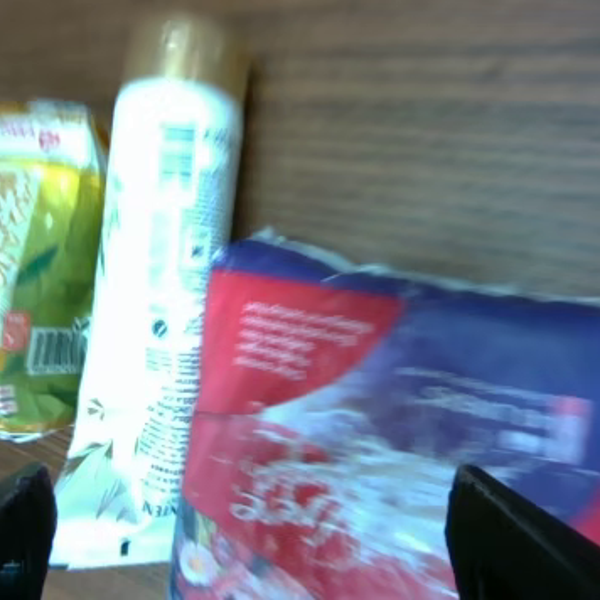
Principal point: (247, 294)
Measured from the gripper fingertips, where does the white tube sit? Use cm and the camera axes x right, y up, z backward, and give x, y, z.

-3.4, 2.8, -9.7

